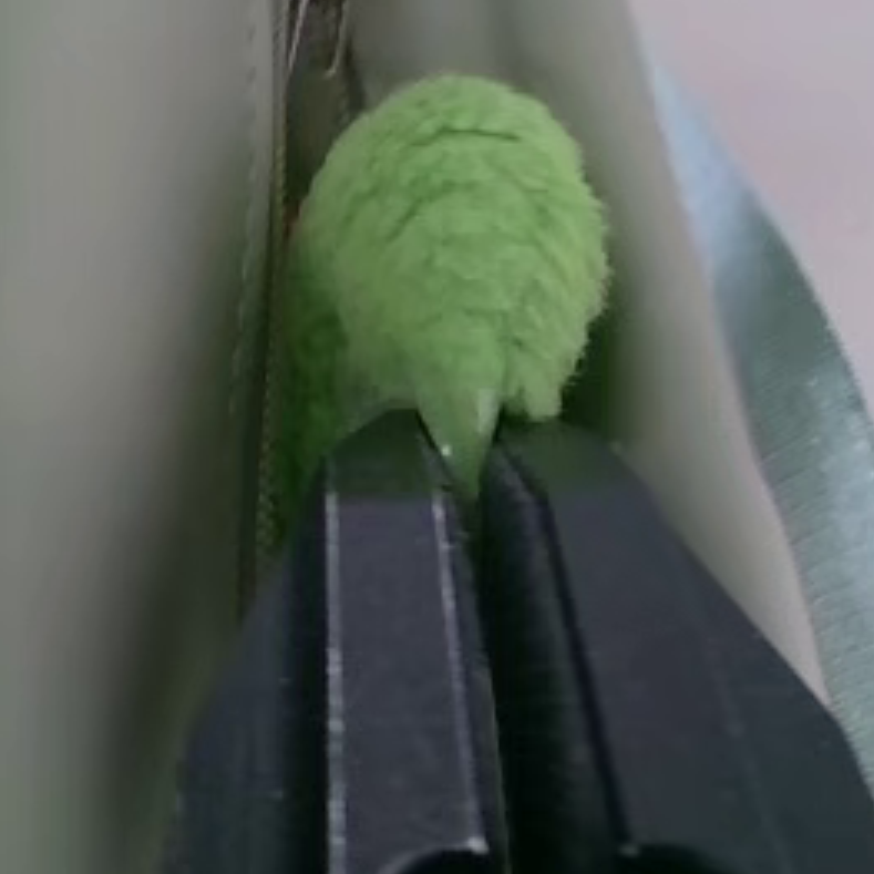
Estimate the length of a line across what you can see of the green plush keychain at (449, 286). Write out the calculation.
Real size ≈ 2.6 cm
Endpoints: (287, 280), (609, 292)
Size in the image = √((609 − 287)² + (292 − 280)²) = 322 px
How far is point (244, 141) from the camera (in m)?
0.113
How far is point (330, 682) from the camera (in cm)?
6.3
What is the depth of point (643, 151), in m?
0.108
